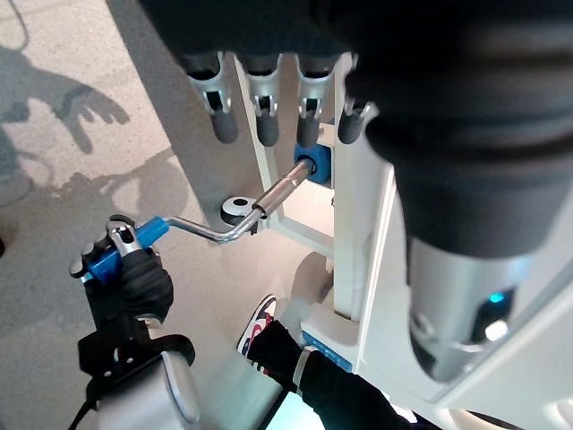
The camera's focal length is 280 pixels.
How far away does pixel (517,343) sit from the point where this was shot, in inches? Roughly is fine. approx. 9 in
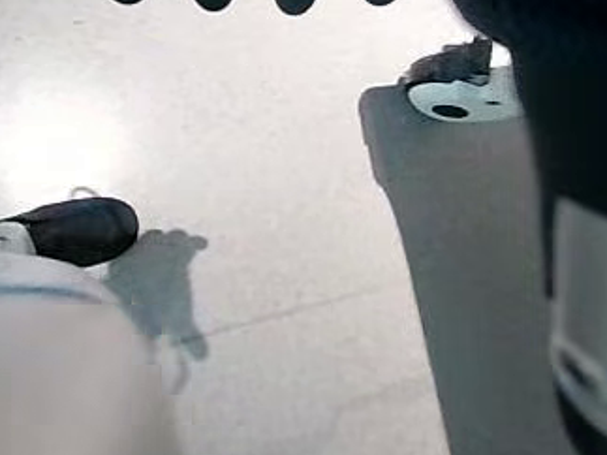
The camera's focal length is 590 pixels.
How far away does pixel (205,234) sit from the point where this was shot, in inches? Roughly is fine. approx. 25 in
